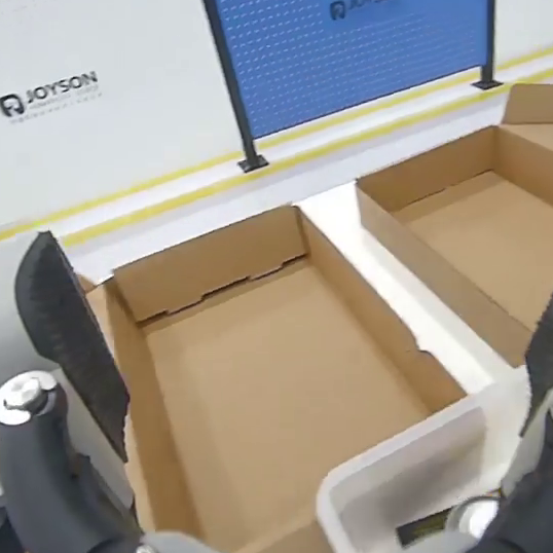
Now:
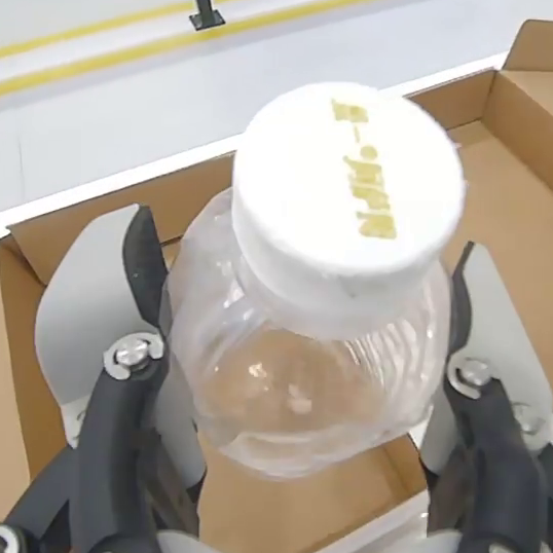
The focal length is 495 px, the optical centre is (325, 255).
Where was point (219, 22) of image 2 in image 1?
[263, 164]
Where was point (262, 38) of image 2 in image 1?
[301, 172]
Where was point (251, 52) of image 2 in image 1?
[291, 184]
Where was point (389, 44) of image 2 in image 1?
hidden
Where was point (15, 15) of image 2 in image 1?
[92, 176]
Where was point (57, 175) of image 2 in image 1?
hidden
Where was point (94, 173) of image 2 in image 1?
hidden
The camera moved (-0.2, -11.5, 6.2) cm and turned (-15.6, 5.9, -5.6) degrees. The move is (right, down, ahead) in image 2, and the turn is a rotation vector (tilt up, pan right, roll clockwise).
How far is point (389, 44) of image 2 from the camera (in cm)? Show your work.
In image 1: hidden, so can't triangulate
Depth ≈ 211.6 cm
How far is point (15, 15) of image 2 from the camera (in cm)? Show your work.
In image 1: (92, 176)
Lens distortion: too large to triangulate
Depth ≈ 193.3 cm
